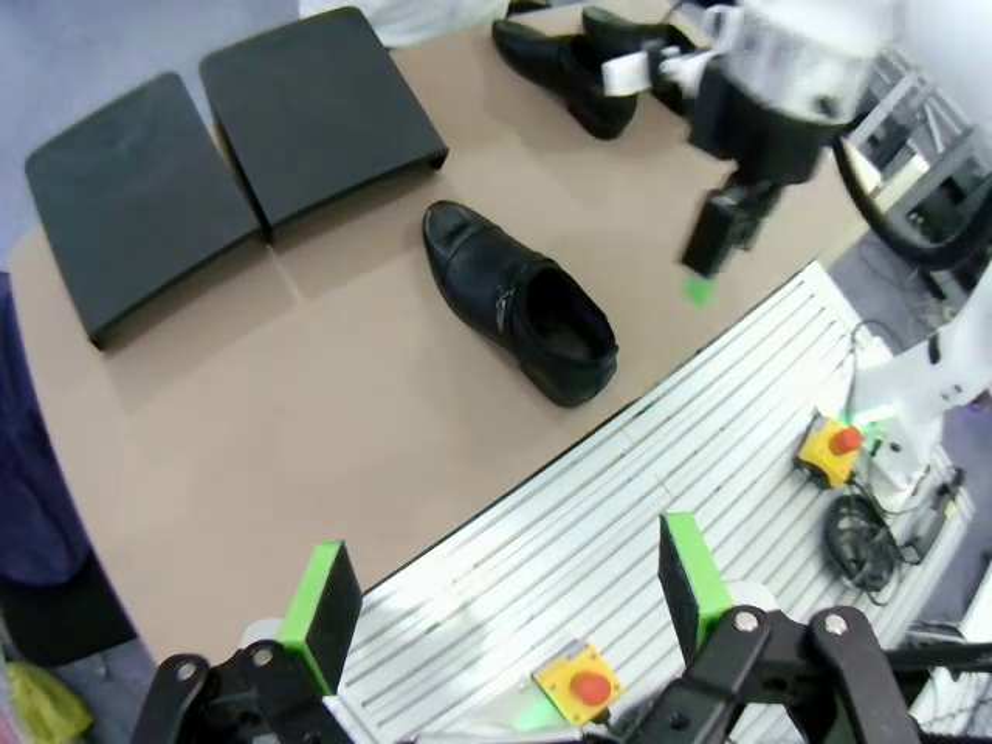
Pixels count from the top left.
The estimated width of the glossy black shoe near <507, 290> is 99 millimeters.
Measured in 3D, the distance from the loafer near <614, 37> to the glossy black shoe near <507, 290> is 532 millimeters.
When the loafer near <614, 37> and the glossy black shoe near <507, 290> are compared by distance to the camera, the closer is the glossy black shoe.
